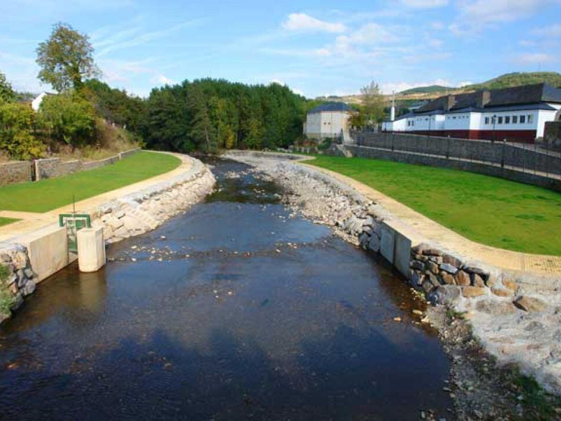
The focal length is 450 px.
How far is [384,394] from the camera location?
8256 mm

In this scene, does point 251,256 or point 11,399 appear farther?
point 251,256

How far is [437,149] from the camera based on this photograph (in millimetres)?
44215

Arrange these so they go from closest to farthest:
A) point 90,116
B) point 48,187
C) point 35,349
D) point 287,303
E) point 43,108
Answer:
point 35,349 < point 287,303 < point 48,187 < point 43,108 < point 90,116

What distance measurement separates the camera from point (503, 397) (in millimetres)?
7851

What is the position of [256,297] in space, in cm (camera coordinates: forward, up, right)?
(1265, -247, -67)

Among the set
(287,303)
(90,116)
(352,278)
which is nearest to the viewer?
(287,303)

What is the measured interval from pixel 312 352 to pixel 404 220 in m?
9.23

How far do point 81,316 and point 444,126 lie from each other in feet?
164

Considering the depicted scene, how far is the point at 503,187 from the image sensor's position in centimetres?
2642

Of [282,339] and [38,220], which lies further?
[38,220]

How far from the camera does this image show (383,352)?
9.79m

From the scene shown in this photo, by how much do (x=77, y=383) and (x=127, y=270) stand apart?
6.72m

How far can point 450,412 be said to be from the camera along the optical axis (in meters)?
7.68

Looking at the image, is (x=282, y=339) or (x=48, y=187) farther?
(x=48, y=187)

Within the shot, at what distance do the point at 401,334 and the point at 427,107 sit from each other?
5602 cm

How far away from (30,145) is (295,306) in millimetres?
23753

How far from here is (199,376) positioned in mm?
8757

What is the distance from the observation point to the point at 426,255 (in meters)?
13.3

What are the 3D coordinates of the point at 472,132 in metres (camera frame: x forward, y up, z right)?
(47.50, 8.41, 20.75)

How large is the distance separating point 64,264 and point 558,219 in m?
18.3

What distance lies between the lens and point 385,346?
10.0 meters

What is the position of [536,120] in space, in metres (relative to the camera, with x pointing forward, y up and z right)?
(38.72, 7.92, 22.63)
